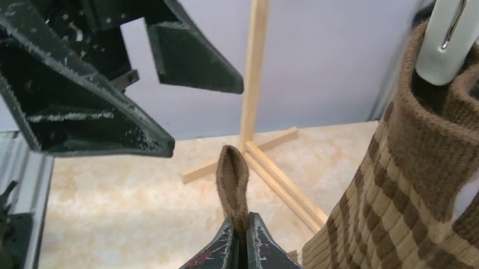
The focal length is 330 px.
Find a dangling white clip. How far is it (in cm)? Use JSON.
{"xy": [458, 20], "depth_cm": 10.3}
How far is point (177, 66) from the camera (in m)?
0.253
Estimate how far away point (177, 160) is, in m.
0.631
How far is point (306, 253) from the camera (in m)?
0.246
